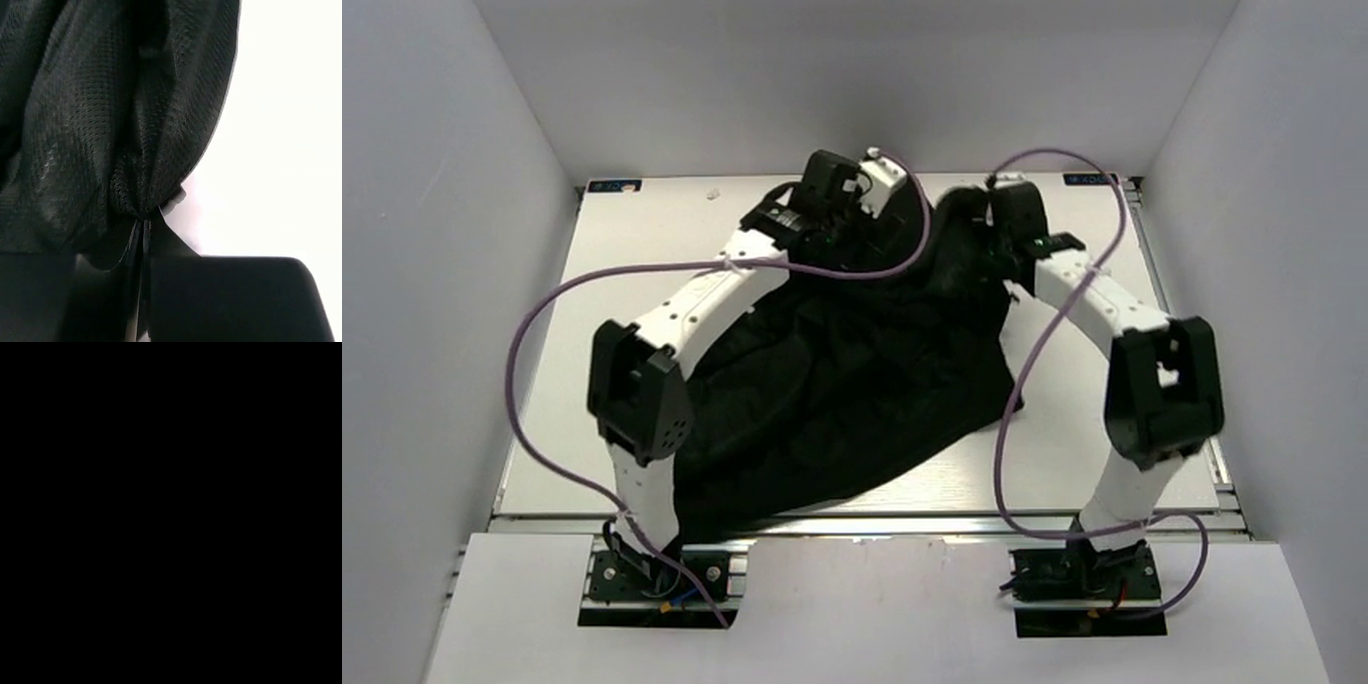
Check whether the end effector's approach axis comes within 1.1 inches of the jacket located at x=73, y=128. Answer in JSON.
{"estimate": false}

